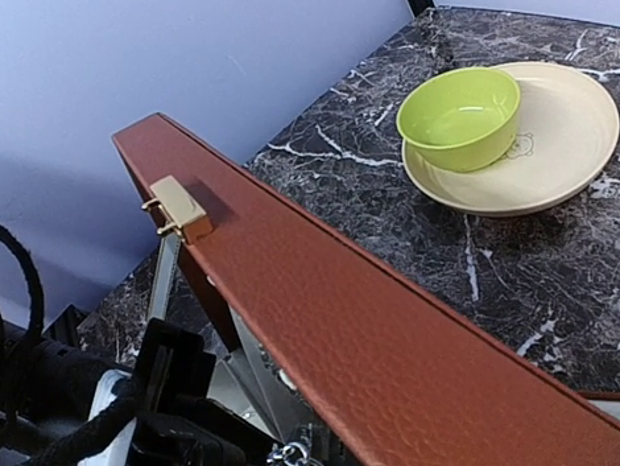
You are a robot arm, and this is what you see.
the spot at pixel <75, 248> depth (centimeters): 54.4
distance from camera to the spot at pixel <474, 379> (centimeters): 6.9
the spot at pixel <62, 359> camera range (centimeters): 16.3
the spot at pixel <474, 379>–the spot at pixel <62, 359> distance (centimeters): 16.2
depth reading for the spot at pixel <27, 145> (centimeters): 46.2
